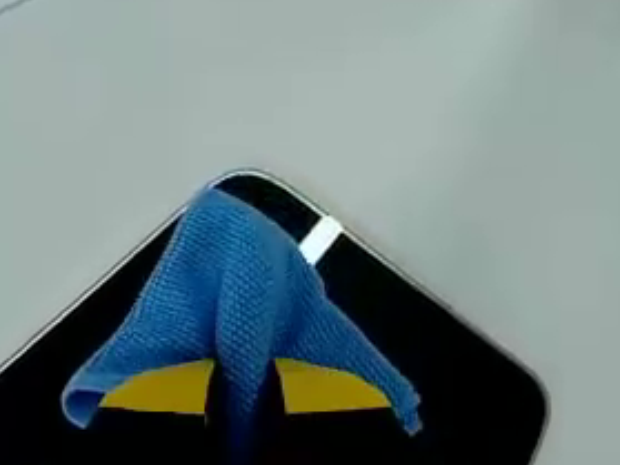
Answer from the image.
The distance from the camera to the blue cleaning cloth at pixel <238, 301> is 11.9 cm.
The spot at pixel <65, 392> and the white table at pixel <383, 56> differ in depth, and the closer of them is the spot at pixel <65, 392>.
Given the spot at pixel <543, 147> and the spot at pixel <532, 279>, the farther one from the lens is the spot at pixel <543, 147>.
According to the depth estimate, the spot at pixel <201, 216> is 13.5 cm from the camera.
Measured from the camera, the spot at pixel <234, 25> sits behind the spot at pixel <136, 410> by 13.4 cm.
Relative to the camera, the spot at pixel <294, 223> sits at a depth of 17.0 cm.
